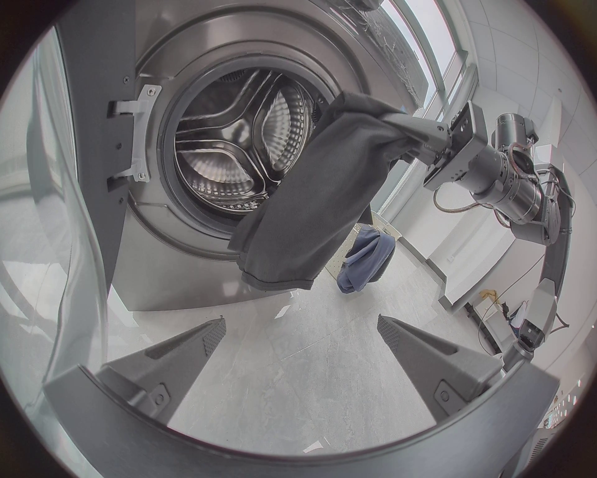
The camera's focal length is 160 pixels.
Check whether point 407,309 lies at a greater depth than point 222,353.
Yes.
Check whether point 252,358 lies at a greater depth than point 274,133.
No.
Check whether point 230,129 lies at a greater depth than point 155,305.
Yes.
